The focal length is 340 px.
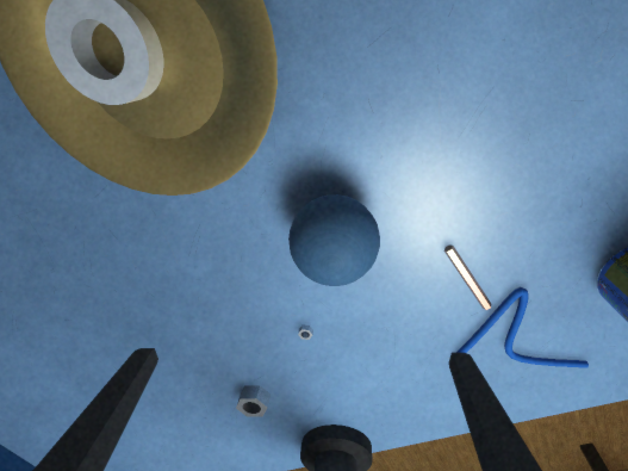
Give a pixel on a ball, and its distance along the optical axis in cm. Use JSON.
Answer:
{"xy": [334, 240], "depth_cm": 21.9}

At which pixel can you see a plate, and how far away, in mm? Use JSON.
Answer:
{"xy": [196, 85], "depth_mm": 241}

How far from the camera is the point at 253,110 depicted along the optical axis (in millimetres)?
234

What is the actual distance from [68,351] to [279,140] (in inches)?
13.58

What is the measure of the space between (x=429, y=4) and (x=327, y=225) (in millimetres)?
146

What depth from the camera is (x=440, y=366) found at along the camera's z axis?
1.145ft

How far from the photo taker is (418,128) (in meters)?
0.241

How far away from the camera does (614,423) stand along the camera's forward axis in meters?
1.310

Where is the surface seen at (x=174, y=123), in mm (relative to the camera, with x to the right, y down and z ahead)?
(-100, -80, 255)

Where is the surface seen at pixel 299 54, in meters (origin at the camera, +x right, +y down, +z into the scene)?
(-0.009, -0.118, 0.229)

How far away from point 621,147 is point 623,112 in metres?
0.024

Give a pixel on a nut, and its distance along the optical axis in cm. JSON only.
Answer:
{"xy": [303, 334], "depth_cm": 34.2}

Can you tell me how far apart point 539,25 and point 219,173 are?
22.6 centimetres

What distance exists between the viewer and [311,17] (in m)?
0.218

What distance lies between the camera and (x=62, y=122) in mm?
253

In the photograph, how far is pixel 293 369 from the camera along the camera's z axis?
37.2 cm

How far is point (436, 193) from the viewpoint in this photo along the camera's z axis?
262mm
